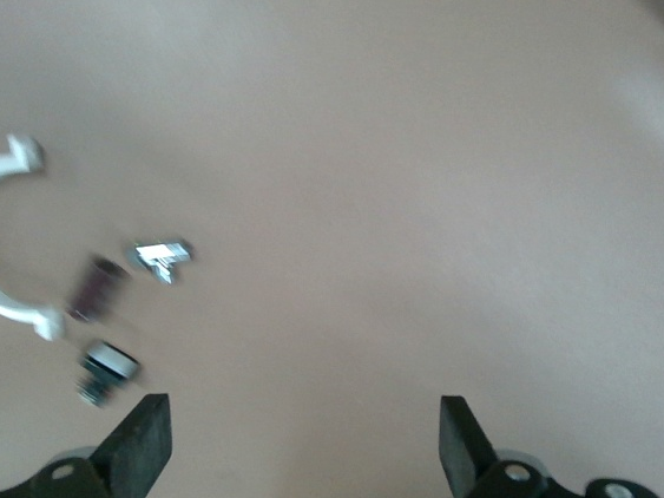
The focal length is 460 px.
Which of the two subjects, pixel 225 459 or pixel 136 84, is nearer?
pixel 136 84

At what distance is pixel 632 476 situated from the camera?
52.9cm

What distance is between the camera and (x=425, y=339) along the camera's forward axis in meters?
0.50

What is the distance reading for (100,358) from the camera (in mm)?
469

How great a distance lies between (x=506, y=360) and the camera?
502 mm

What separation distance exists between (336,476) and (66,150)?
0.46m

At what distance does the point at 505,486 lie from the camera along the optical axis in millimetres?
100

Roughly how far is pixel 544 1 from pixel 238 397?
511 mm

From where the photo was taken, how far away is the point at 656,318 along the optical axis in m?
0.49

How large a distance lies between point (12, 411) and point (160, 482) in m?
0.18

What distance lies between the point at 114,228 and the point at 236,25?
236 mm

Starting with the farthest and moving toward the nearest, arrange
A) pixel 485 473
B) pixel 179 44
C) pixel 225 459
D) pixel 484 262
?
pixel 225 459 > pixel 484 262 > pixel 179 44 > pixel 485 473

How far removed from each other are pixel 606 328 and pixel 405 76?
0.35 m

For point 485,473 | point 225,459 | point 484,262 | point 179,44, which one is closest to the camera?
point 485,473

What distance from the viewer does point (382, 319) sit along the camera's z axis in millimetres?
491

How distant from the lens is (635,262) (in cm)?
48.4

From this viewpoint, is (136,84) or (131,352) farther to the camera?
(131,352)

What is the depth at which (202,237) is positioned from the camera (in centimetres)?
47.3

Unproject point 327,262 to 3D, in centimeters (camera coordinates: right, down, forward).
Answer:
(-0.5, 1.4, 47.9)

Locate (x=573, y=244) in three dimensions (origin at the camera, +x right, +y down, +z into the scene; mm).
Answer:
(256, -4, 479)

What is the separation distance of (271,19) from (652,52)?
37.6 centimetres

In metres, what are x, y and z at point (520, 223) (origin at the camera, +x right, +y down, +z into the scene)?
(0.197, -0.027, 0.475)

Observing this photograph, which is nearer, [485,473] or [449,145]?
[485,473]
